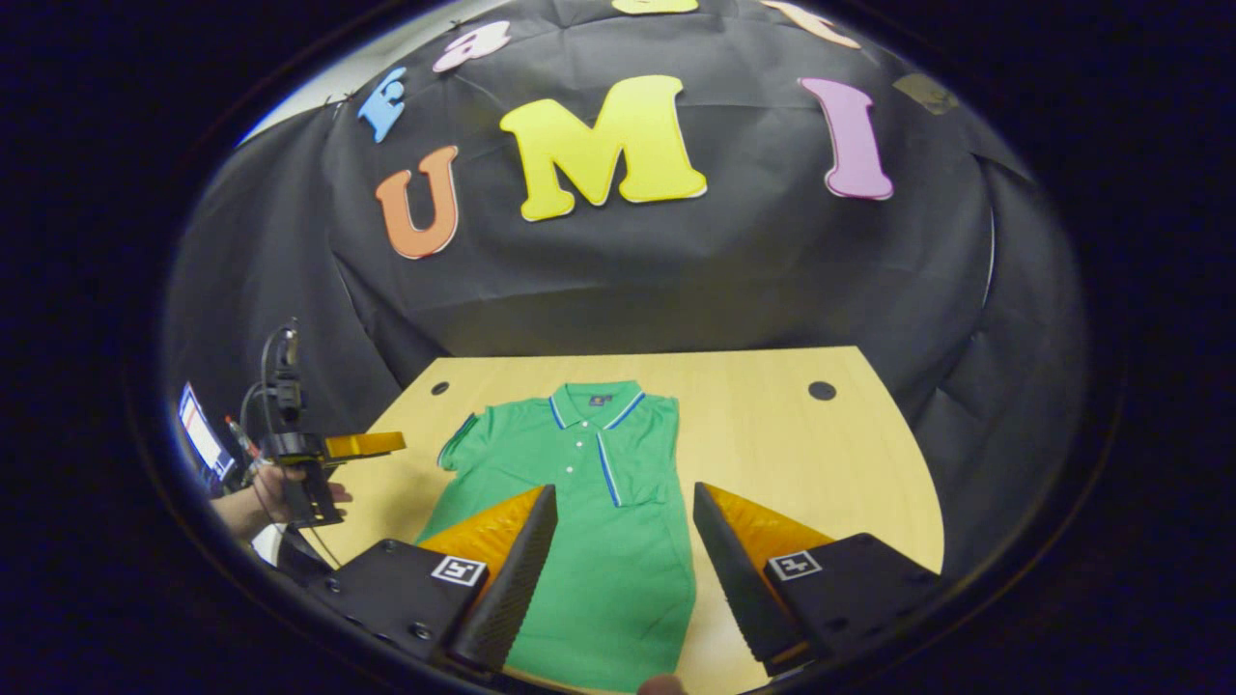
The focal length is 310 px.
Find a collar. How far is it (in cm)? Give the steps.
Pixel: (624, 389)
Edge pixels: (551, 408), (638, 404)
Size in the image = √((638 - 551)² + (408 - 404)²) = 87 px
Physical size ≈ 16.2 cm
Distance from the camera = focal length × physical size / size in the image = 310 × 16.2 / 87 = 57.7 cm
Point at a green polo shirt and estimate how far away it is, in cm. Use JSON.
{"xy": [581, 440], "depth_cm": 48.3}
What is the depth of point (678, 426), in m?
0.472
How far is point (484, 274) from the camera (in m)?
0.624
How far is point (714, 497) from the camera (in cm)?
12.3
